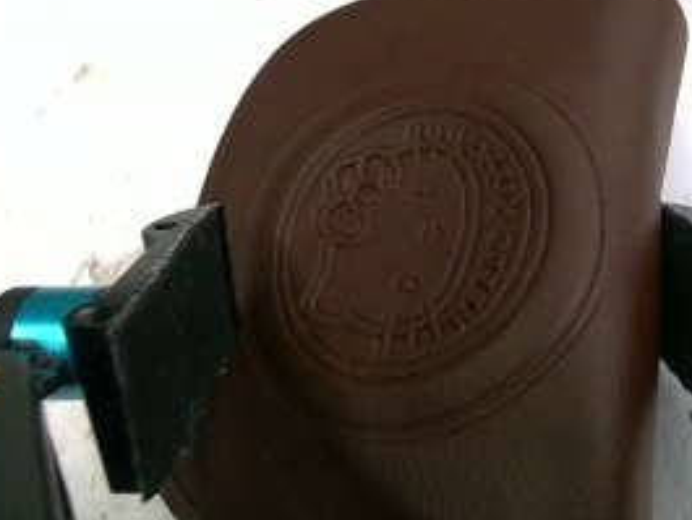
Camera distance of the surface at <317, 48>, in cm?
11.4 centimeters
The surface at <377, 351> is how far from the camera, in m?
0.085 meters
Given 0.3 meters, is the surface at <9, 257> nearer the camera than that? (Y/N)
Y
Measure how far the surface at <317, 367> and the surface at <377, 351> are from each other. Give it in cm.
1.0 centimeters
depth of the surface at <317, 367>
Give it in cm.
8.9 centimeters
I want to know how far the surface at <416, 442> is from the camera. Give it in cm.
7.8 centimeters
